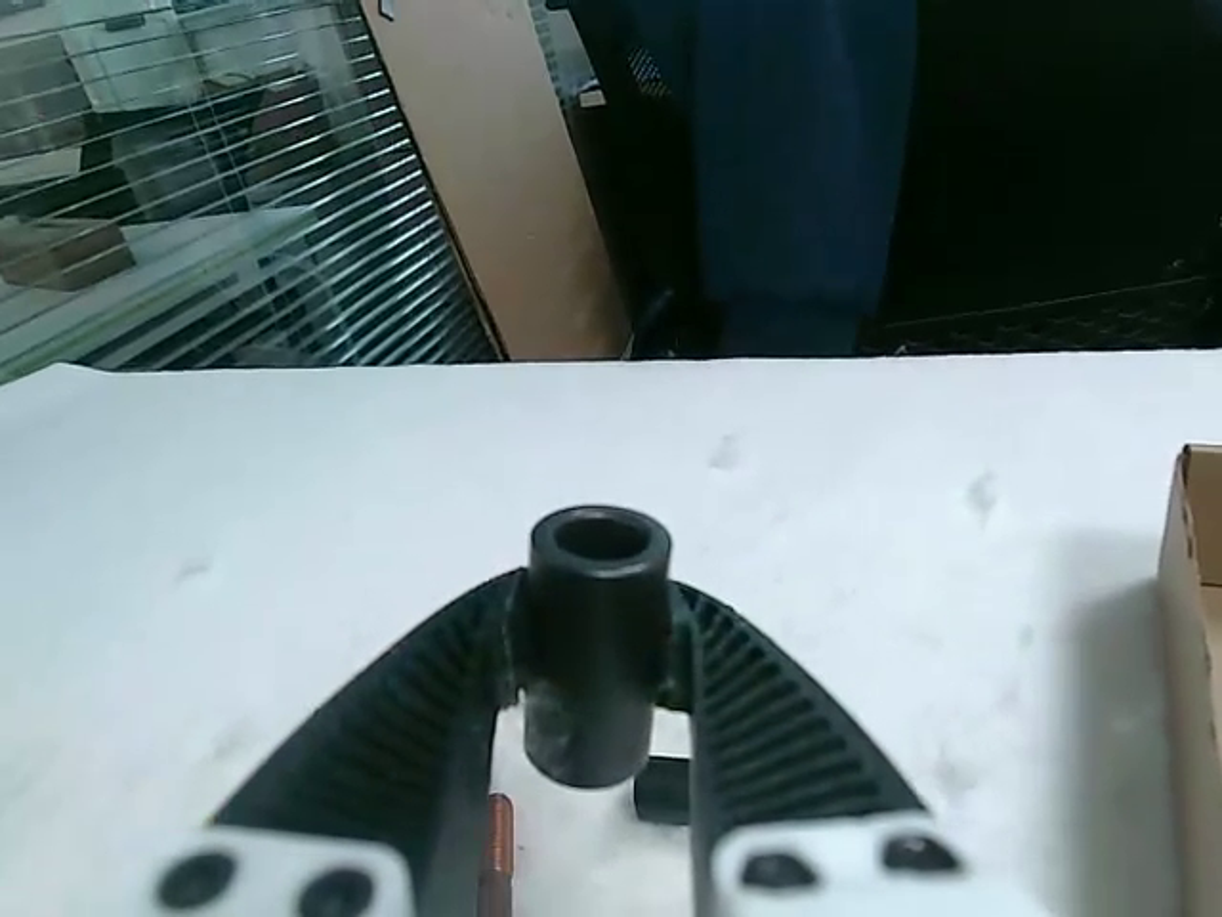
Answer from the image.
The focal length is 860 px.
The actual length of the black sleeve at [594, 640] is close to 0.043m.
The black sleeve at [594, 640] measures 0.023m across.
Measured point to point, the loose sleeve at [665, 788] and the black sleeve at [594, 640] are 0.121m apart.
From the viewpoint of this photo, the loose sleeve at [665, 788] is 0.222m away.
